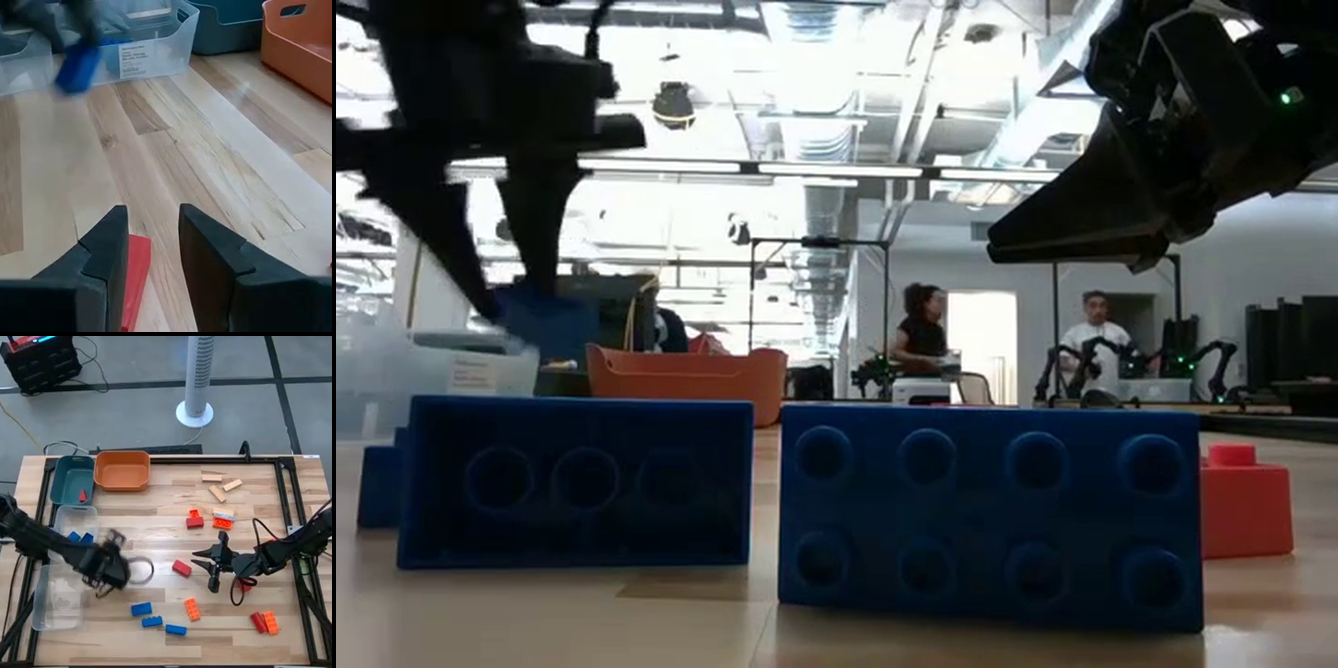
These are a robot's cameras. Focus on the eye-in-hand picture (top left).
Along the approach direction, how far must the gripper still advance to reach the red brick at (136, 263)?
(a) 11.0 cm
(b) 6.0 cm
(b) 6.0 cm
